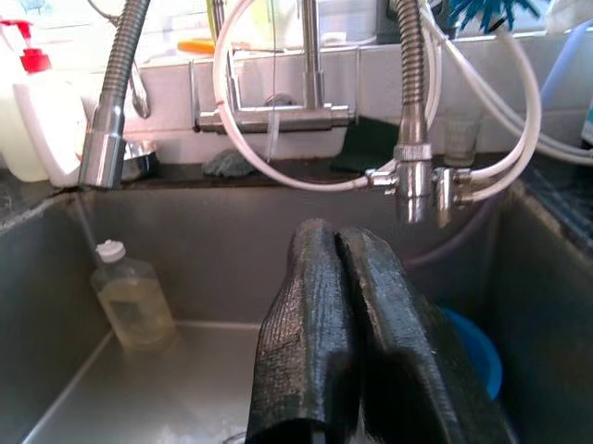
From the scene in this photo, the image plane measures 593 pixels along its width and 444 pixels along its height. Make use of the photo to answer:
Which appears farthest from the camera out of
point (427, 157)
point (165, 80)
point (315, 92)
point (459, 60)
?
point (165, 80)

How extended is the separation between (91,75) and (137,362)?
0.385 meters

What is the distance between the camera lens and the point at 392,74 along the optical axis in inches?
15.90

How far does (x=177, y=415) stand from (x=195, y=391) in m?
0.034

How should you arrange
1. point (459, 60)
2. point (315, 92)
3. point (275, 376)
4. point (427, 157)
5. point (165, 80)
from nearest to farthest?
1. point (275, 376)
2. point (427, 157)
3. point (459, 60)
4. point (315, 92)
5. point (165, 80)

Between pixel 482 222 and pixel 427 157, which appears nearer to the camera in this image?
pixel 427 157

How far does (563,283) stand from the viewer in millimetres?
271

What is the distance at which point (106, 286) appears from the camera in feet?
1.537

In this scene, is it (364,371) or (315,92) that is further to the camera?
(315,92)

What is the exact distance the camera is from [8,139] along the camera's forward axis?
0.474 meters

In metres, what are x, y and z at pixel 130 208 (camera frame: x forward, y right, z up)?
(0.469, -0.207, 0.011)

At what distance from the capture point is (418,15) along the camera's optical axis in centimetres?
23.5

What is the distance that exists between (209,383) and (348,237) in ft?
1.464

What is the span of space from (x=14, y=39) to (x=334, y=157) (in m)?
0.398

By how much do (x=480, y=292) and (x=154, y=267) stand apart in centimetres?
41.8

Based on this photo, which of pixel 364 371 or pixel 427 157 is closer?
pixel 364 371

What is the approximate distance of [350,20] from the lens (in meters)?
0.424

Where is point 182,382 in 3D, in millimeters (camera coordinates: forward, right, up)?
(467, -140, -210)

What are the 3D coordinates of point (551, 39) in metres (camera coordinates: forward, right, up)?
(0.353, 0.249, 0.171)

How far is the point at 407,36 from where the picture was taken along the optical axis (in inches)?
9.28

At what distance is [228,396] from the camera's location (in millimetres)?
445

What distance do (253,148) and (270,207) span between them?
7.2 cm

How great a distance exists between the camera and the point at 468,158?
40.1 centimetres
